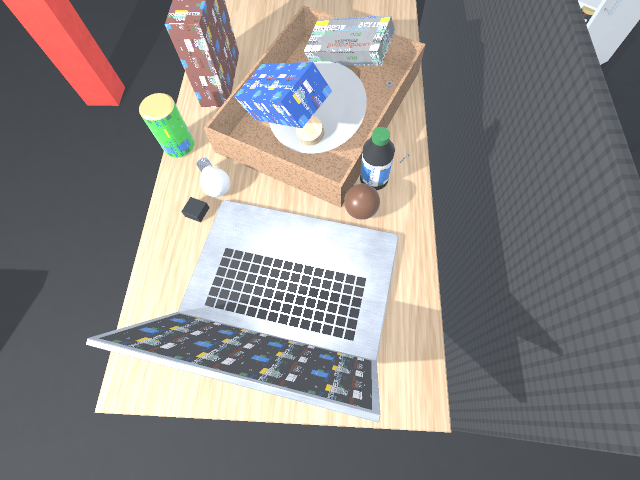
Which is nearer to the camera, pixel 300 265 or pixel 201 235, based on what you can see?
pixel 300 265

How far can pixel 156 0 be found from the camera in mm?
2260

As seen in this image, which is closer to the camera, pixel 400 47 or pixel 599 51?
pixel 400 47

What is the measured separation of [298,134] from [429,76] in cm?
109.7

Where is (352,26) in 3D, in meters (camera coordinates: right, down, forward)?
(0.068, -0.450, 0.810)

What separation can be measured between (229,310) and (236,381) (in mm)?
244

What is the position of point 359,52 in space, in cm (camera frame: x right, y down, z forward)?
(8.0, -38.1, 78.2)

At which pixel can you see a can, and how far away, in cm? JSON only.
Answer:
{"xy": [167, 124], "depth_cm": 72.5}

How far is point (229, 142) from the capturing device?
29.35 inches

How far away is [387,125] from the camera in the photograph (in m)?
0.821

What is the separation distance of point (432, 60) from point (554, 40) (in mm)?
995

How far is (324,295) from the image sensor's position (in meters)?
0.665

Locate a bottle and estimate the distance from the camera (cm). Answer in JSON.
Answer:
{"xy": [377, 159], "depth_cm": 67.5}

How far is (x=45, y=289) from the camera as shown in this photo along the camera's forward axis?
1537 millimetres

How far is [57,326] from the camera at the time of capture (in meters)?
1.473

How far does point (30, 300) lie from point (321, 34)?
4.930 ft

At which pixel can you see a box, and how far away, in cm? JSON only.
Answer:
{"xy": [205, 47], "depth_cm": 72.6}

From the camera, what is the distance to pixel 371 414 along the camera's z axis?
1.336ft

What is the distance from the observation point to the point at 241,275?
2.250 ft

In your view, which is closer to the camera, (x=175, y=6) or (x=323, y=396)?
(x=323, y=396)
